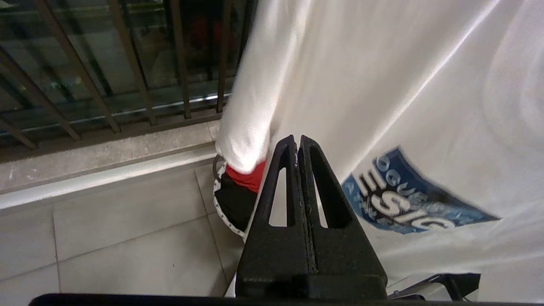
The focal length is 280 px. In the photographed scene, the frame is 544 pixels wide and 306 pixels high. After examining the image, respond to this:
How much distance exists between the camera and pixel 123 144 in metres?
0.897

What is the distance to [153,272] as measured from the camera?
1.009 m

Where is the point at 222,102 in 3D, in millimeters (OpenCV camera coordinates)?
(-185, -202, 1025)

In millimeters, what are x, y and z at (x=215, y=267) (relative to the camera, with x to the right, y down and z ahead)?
(-217, 426, 1057)

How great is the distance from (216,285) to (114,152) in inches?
23.75

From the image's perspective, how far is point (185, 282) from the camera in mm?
1023

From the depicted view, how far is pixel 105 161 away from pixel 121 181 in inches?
5.95

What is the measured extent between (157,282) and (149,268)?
2.34 inches

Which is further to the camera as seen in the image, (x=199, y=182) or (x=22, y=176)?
(x=199, y=182)

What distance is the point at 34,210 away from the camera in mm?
967

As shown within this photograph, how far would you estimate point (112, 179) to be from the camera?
97.6cm

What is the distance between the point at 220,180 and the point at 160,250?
1.175 ft

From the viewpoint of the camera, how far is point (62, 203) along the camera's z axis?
1.002 metres

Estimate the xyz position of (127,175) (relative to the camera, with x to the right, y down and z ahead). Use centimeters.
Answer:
(-51.7, 6.6, 98.1)

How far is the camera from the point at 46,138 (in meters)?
0.832

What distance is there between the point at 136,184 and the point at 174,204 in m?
0.164

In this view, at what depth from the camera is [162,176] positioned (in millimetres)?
1077

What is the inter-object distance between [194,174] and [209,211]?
0.162 metres

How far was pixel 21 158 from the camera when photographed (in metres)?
0.831
